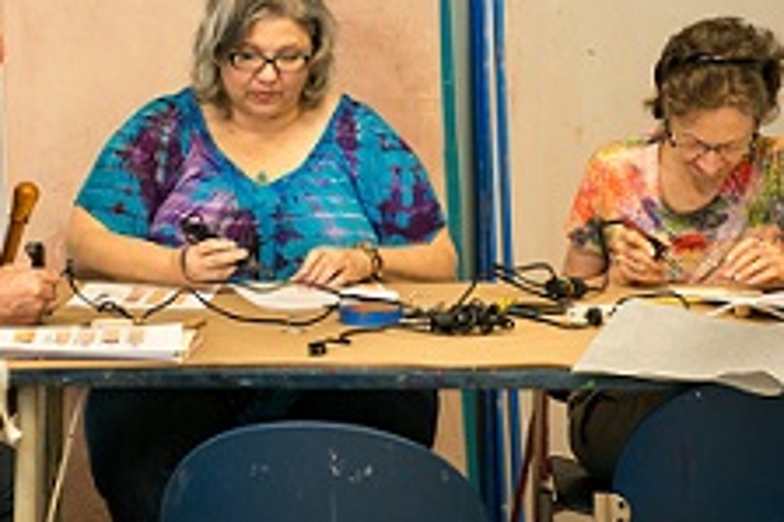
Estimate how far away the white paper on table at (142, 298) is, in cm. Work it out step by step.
Edge pixels: (71, 296), (209, 305)
Actual span: about 23.1 cm
Apparent span = sqrt((209 - 71)^2 + (305 - 296)^2) = 138 px
Focal length: about 2260 px
Distance = focal length * actual span / apparent span = 2260 * 23.1 / 138 = 378.3 cm
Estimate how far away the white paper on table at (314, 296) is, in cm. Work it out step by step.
Edge pixels: (236, 295), (399, 296)
Actual span: about 27.1 cm
Apparent span = sqrt((399 - 236)^2 + (296 - 295)^2) = 163 px
Distance = focal length * actual span / apparent span = 2260 * 27.1 / 163 = 375.7 cm
